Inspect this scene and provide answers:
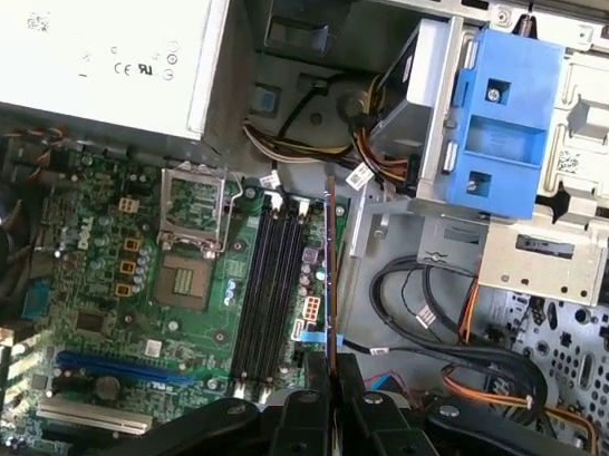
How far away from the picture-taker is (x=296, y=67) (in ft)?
1.186

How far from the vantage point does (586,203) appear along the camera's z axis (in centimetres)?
20.9

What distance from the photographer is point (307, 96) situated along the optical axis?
1.183ft

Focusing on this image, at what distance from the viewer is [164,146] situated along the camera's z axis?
26.9 centimetres

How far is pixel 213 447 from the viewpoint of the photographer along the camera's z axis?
0.094m

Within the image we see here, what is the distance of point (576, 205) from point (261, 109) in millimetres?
240

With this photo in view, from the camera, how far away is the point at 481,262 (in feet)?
0.697

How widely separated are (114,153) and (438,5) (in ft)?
0.873

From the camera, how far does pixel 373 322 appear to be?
0.372 metres

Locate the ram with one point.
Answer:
(330,281)

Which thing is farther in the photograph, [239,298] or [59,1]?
[239,298]

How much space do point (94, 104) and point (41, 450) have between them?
0.304 m

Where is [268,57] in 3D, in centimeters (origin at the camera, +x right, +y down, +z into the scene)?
(-3.0, -14.0, 36.1)

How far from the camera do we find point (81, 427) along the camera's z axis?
0.347m

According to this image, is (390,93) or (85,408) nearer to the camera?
(390,93)

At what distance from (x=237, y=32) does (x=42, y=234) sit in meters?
0.229

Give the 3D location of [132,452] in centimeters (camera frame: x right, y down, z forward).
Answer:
(-3.4, 4.4, 8.5)

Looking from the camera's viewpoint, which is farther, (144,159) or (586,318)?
(144,159)
